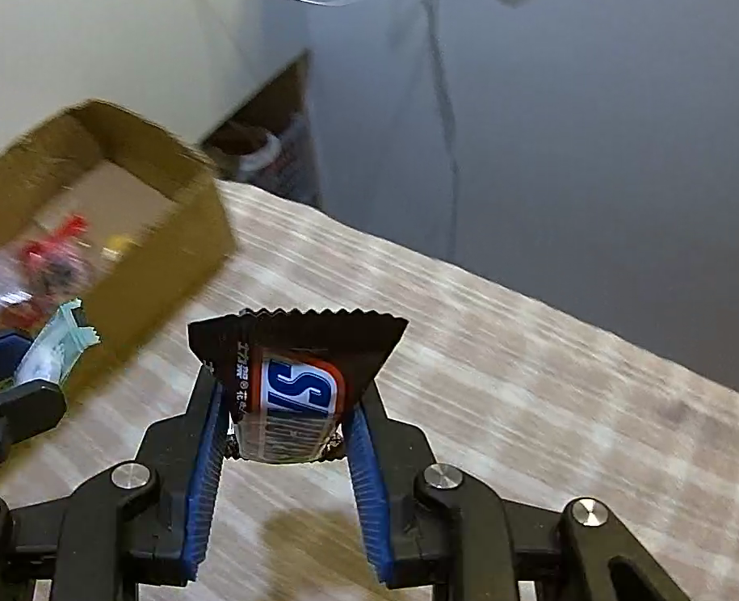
The distance from the camera to the point at 233,475 is 215 mm.
The distance from the camera to the point at 161,569 is 63 mm.
The distance from the camera to the point at 410,241 is 904 mm.
The distance from the camera to the point at 322,67 is 695 mm.
The distance from the camera to the point at 603,315 is 777 mm.
The distance from the camera to the point at 349,537 is 200 mm.
The distance from the camera to the point at 627,255 comes out to 664 mm.
A string stretched from the point at 161,569 to the point at 627,255 would measure 736 mm.
